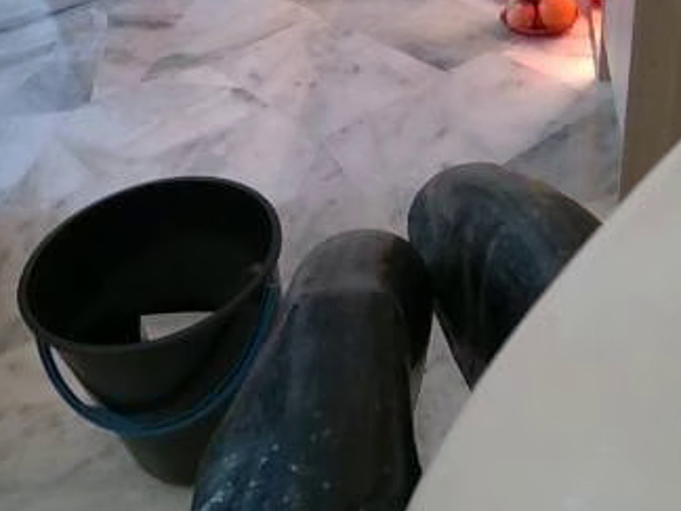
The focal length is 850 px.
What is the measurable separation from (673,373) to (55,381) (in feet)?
3.129

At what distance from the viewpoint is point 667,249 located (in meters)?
0.079

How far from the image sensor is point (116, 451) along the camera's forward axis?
3.564 feet

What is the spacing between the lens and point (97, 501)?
3.381ft

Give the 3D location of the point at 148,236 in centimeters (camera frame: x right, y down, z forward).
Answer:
(-23.8, -2.4, 106.6)

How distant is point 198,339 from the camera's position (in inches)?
33.17

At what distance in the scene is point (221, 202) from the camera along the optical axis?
1.021 m

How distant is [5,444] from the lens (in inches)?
44.33

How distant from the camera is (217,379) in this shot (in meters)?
0.892

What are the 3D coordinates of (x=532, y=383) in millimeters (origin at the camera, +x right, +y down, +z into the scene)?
(19, 13, 84)

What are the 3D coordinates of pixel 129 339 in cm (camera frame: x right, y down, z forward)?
(-26.8, 10.7, 108.7)

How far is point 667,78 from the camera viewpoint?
115.6 cm

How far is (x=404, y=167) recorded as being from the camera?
147.3cm

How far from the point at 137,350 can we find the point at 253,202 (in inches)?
9.27
